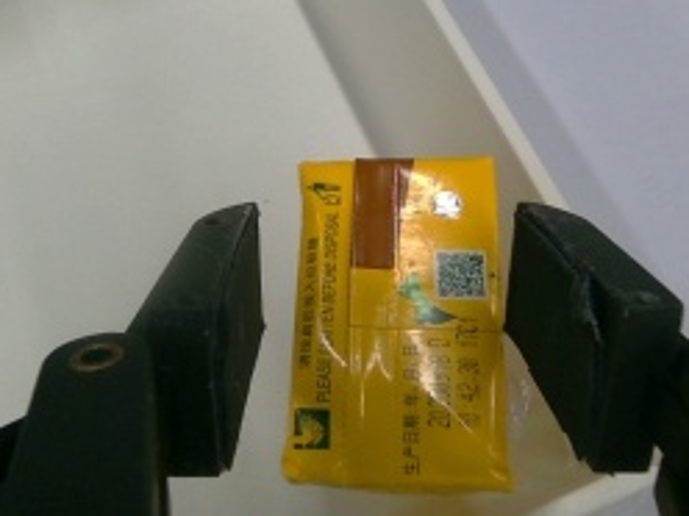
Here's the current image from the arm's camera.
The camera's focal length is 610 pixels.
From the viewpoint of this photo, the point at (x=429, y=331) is 0.109 metres away.
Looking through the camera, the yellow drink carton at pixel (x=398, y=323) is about 0.110 metres away.
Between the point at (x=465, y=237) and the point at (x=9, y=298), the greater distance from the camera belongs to the point at (x=9, y=298).
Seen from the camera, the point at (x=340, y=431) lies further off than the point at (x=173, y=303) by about 0.031 metres.
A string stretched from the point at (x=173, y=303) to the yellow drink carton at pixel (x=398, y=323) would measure 0.046 metres.
